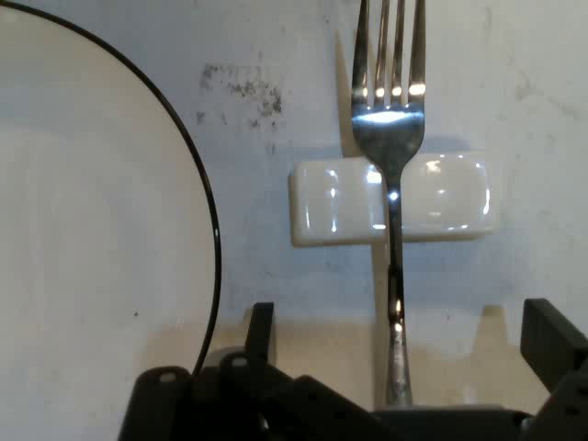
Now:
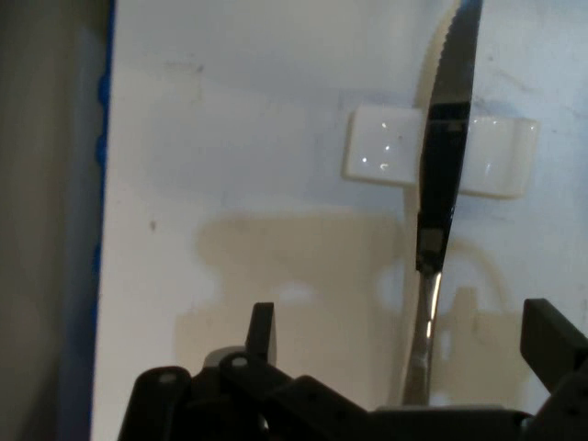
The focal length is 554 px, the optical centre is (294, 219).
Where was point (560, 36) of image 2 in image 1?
out of view
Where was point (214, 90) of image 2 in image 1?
out of view
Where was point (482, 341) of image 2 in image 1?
out of view
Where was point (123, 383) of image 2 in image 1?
out of view
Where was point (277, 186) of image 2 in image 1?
out of view
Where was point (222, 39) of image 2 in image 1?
out of view
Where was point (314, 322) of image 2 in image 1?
out of view
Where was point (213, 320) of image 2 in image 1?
out of view
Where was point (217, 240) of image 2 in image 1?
out of view
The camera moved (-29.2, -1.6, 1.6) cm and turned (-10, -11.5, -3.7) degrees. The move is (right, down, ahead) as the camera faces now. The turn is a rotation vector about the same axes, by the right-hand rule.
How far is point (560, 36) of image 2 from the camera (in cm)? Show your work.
Match in image 1: out of view, so can't triangulate
Depth by eye: about 23.2 cm
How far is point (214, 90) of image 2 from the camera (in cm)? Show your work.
Match in image 1: out of view, so can't triangulate
Depth by eye: about 26.4 cm
